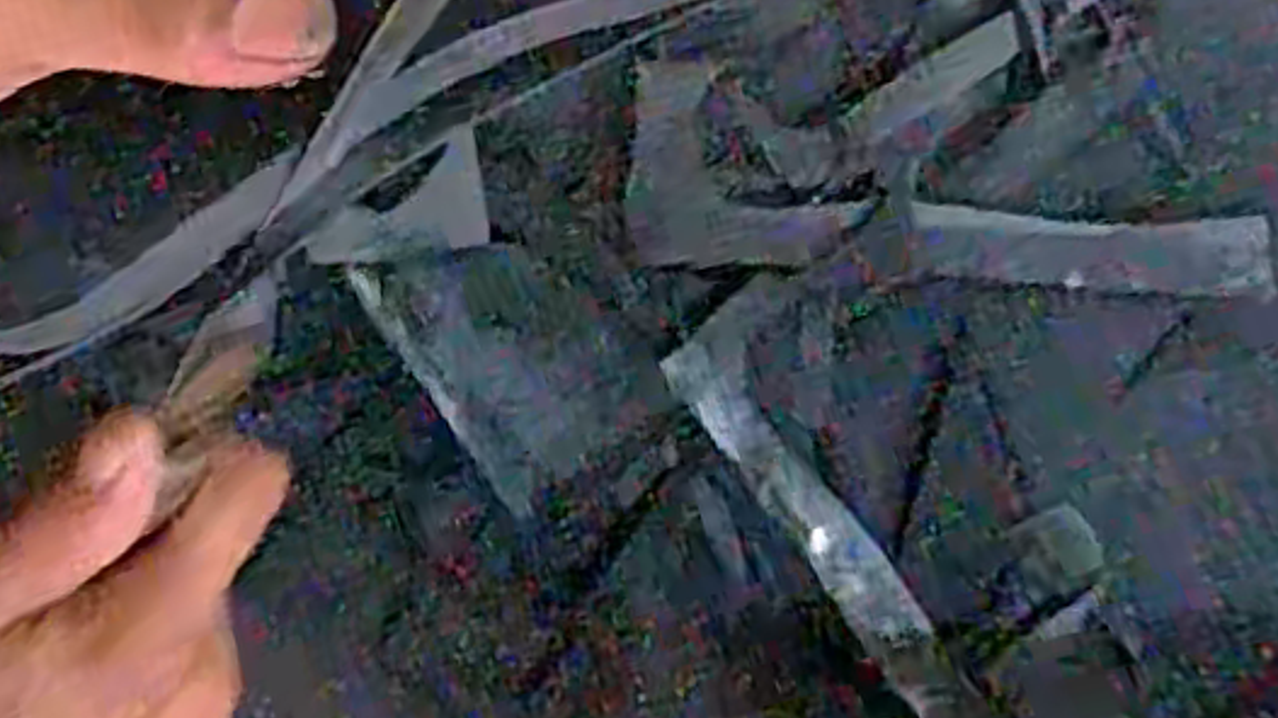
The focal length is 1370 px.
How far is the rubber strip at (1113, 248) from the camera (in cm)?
63.9
